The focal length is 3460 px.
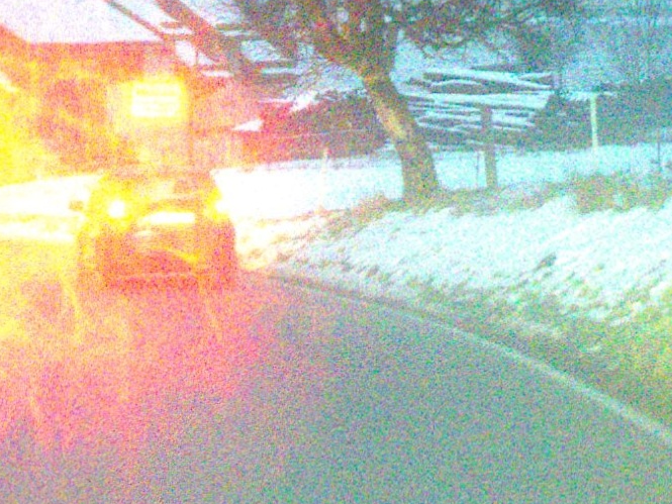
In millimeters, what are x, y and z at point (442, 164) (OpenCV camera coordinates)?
(1504, -1242, 49275)

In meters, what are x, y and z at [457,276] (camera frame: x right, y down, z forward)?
(1.24, 0.25, 35.41)

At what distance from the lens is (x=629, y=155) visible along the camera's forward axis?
3967cm

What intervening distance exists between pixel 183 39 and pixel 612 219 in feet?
89.6

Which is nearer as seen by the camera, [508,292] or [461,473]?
[461,473]

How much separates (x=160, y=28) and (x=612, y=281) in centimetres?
3229

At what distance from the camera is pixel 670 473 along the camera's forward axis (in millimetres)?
15989

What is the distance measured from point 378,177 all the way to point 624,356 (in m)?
36.2

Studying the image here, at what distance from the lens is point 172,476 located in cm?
1639

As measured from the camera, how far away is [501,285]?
3255 cm

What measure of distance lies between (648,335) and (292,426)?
5542mm

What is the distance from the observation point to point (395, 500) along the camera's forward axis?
48.3ft

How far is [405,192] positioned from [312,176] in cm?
1083

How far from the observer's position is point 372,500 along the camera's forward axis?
14766 millimetres

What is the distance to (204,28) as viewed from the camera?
60107 millimetres

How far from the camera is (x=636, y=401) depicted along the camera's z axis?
2054 cm

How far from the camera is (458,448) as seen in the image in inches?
680

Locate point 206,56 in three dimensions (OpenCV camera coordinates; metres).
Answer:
(-2.25, -3.39, 60.16)

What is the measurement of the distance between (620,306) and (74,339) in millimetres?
34218
